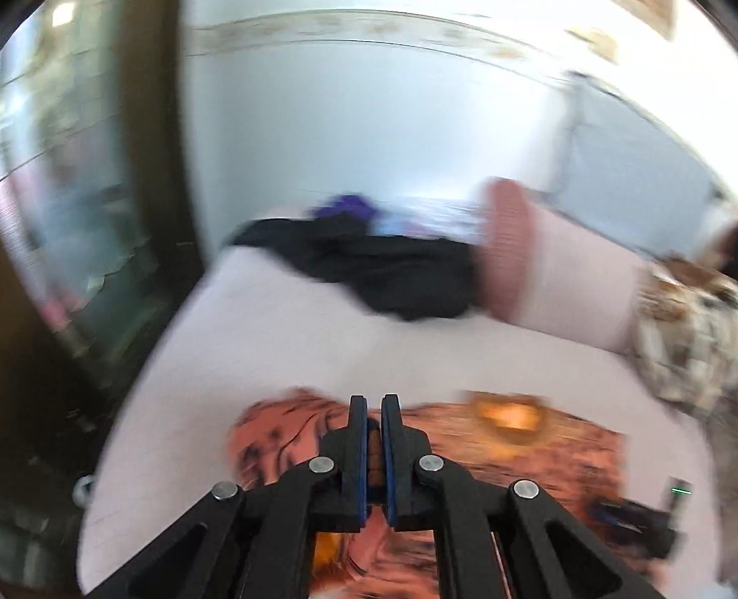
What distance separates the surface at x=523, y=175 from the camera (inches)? Depth: 26.9 in.
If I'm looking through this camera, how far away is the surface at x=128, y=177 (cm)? The surface at x=128, y=177 sits about 53.6 cm away.
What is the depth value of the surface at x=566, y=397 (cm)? The surface at x=566, y=397 sits about 46.8 cm away.
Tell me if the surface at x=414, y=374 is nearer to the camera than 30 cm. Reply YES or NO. NO
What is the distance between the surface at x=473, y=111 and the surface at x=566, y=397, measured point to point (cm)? ~66.2 cm
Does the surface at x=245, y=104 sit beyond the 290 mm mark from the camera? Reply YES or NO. YES
